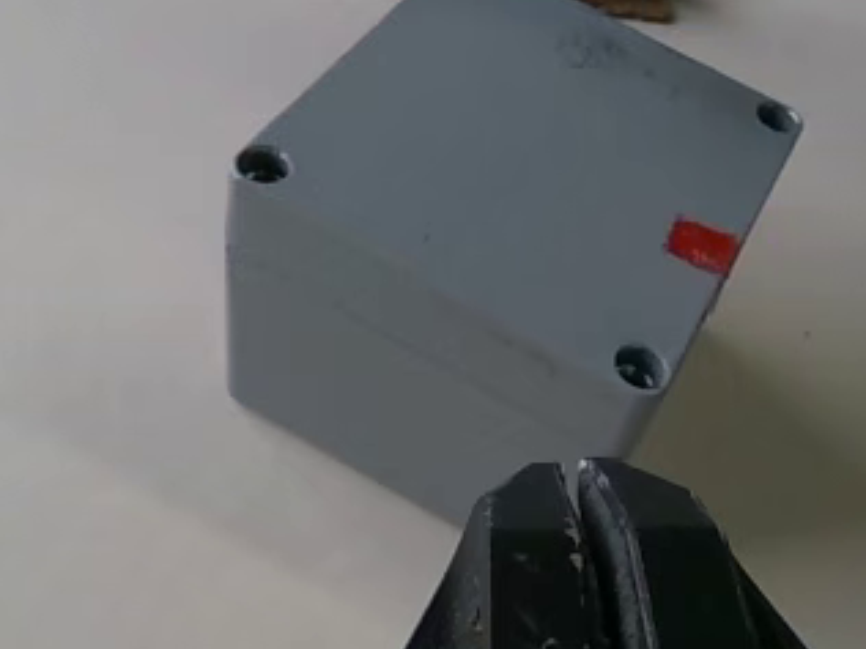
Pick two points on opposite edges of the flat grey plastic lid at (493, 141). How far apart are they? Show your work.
Physical size: about 6.9 cm
Opposite edges: (341, 62), (725, 262)
Size in the image = sqrt((725 - 341)^2 + (262 - 62)^2) = 433 px
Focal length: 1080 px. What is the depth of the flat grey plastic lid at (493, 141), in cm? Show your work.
Depth = focal length * physical size / size in the image = 1080 * 6.9 / 433 = 17.2 cm
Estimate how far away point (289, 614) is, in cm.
18.2
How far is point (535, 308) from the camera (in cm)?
15.6
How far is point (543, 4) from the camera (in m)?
0.195
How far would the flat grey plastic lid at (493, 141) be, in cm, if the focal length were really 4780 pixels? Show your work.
Depth = focal length * physical size / size in the image = 4780 * 6.9 / 433 = 76.2 cm
